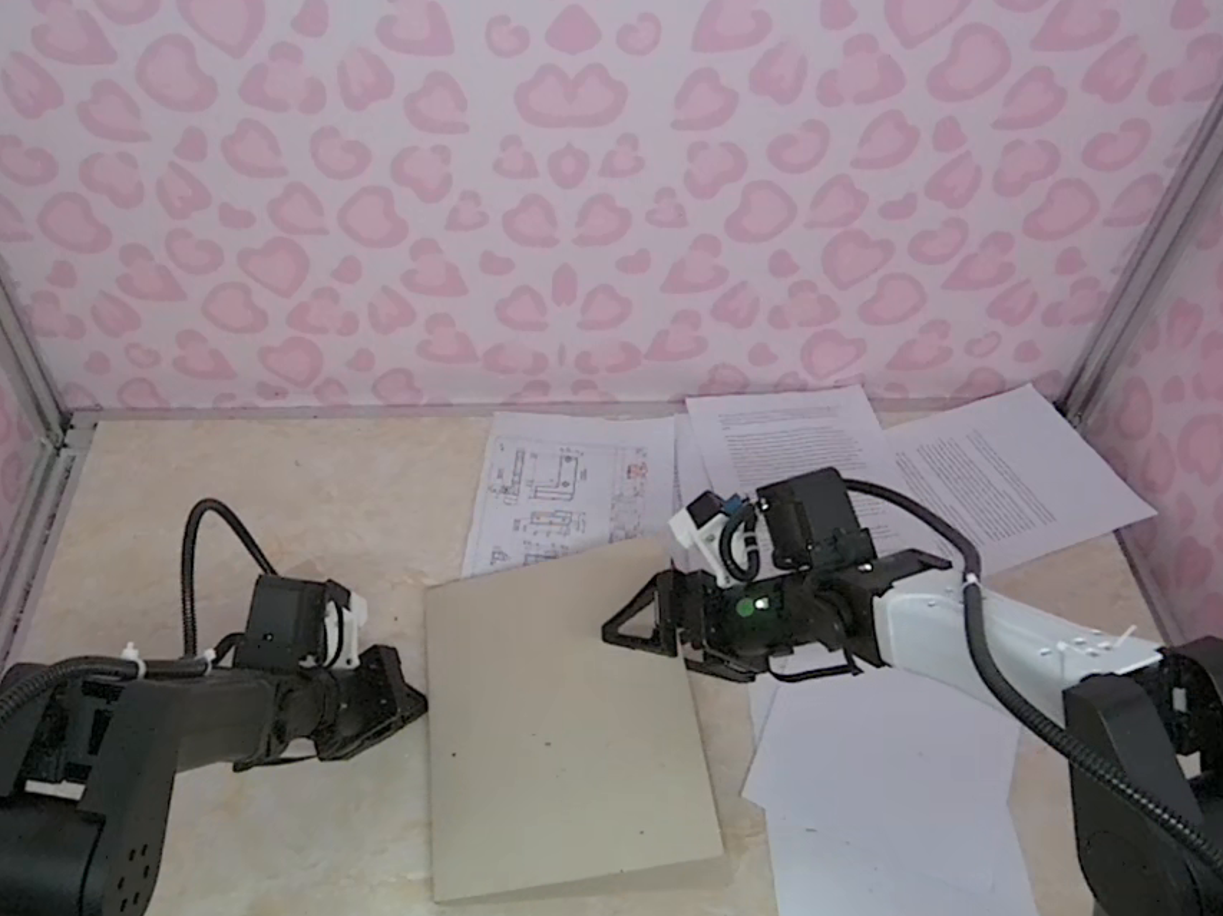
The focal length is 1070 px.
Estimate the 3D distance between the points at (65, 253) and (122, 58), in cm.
23.1
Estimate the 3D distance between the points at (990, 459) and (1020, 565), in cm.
14.7
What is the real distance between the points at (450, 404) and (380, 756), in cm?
47.2
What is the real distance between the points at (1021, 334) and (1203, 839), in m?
0.81
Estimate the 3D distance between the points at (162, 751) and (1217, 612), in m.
1.00
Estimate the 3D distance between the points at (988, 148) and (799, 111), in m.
0.19
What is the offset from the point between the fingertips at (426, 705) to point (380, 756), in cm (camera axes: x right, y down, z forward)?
-3.7, 3.5, -4.8
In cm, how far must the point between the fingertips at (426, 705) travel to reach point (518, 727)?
8.8
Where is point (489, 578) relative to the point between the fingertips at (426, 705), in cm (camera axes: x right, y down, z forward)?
5.6, -11.0, 10.2
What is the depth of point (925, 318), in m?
1.18
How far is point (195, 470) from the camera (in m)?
1.20
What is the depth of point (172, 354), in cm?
121.3
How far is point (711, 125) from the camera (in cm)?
100.5
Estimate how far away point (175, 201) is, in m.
1.06
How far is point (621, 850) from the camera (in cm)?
90.3
